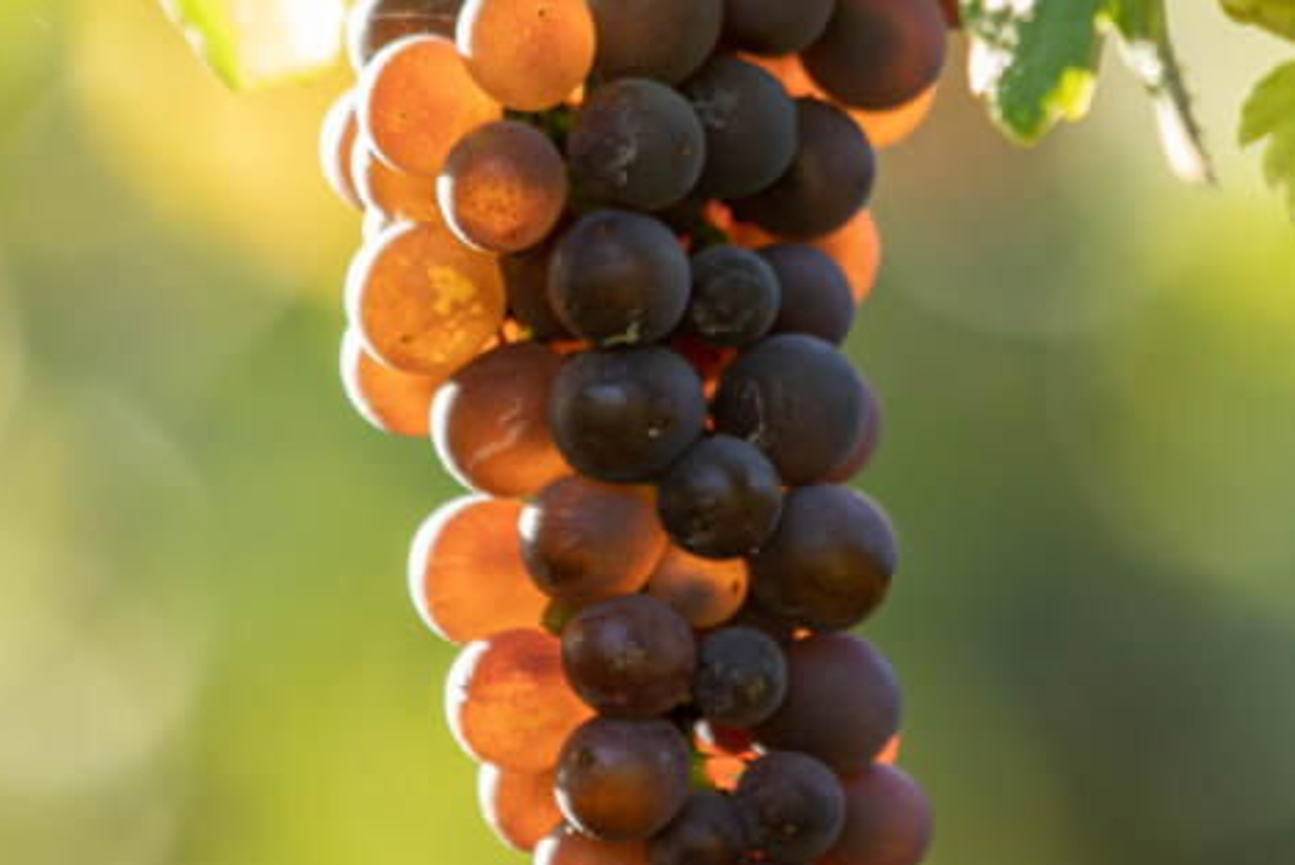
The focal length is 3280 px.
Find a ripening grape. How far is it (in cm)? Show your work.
Pixel: (423, 299)
Edges: (352, 272), (498, 324)
Apparent size = √((498 − 352)² + (324 − 272)²) = 155 px
True size ≈ 1.5 cm
Distance from the camera = focal length × true size ÷ apparent size = 3280 × 1.5 ÷ 155 = 31.7 cm
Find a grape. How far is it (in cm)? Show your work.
Pixel: (625, 413)
Edges: (550, 426), (702, 396)
Apparent size = √((702 − 550)² + (426 − 396)²) = 155 px
True size ≈ 1.4 cm
Distance from the camera = focal length × true size ÷ apparent size = 3280 × 1.4 ÷ 155 = 29.6 cm
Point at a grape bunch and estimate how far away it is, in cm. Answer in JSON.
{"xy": [664, 377], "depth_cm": 30.1}
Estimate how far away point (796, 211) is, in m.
0.323
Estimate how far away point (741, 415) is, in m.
0.310
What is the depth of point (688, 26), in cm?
31.0
